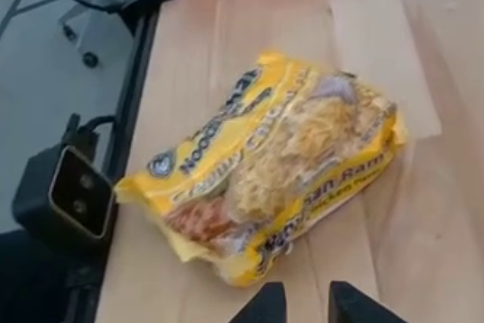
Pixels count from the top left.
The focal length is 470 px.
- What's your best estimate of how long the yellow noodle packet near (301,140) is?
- I make the yellow noodle packet near (301,140) about 12.3 cm.
